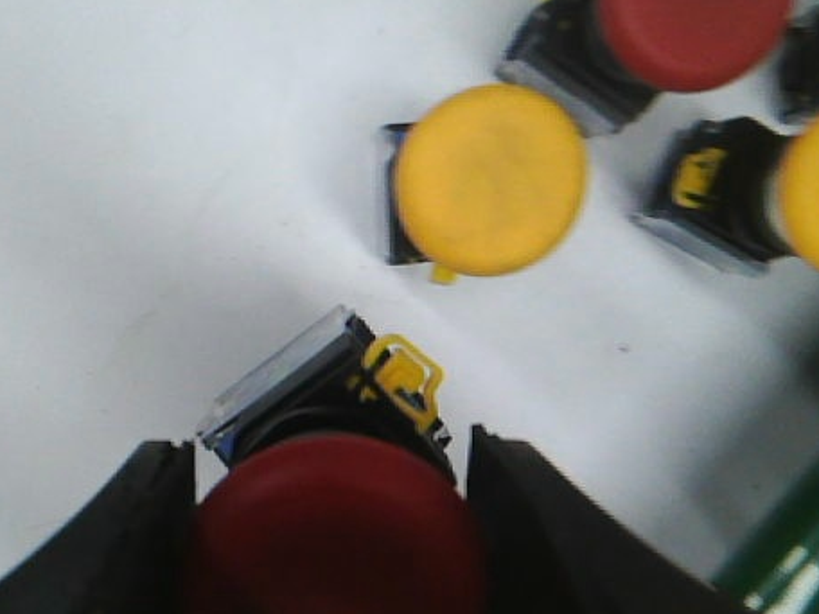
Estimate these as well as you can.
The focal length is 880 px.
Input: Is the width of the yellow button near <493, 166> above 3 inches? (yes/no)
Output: No.
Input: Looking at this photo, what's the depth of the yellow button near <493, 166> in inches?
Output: Approx. 6.8 inches.
